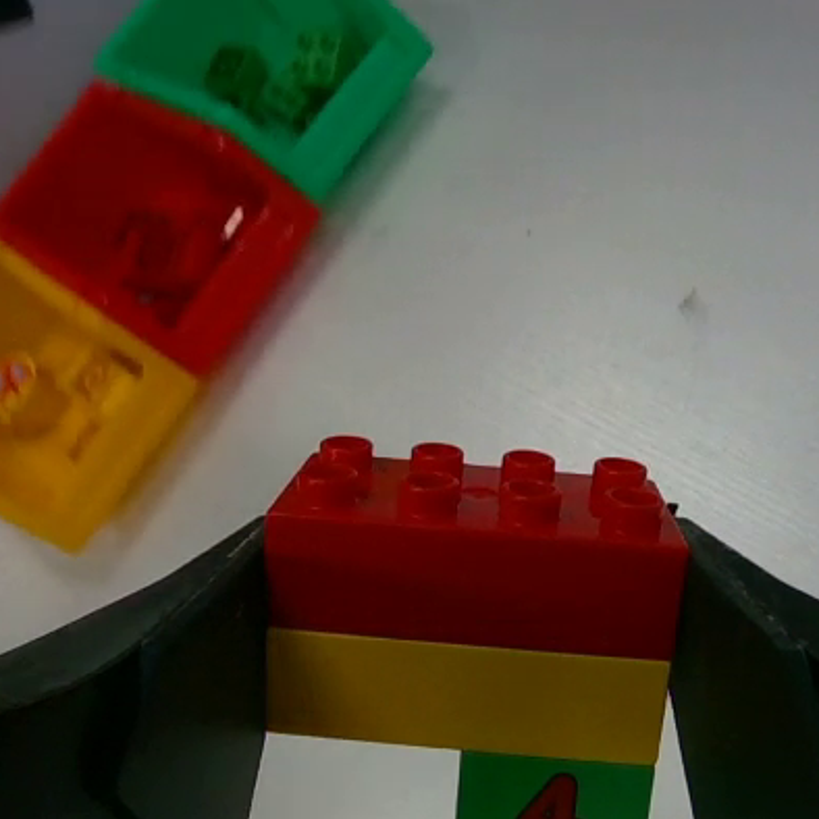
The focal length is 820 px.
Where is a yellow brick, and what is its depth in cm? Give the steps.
Position in the image: (366, 689)
Endpoints: (269, 680), (662, 714)
Apparent span = sqrt((662 - 269)^2 + (714 - 680)^2) = 394 px
Actual span: about 6.1 cm
Depth = focal length * actual span / apparent span = 820 * 6.1 / 394 = 12.7 cm
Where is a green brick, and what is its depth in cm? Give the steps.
Position in the image: (520, 803)
Endpoints: (457, 799), (648, 815)
Apparent span = sqrt((648 - 457)^2 + (815 - 799)^2) = 192 px
Actual span: about 3.0 cm
Depth = focal length * actual span / apparent span = 820 * 3.0 / 192 = 12.8 cm
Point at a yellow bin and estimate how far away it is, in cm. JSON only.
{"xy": [34, 402], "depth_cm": 51.2}
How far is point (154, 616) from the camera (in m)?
0.096
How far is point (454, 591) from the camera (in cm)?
12.3
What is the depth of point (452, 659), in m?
0.125
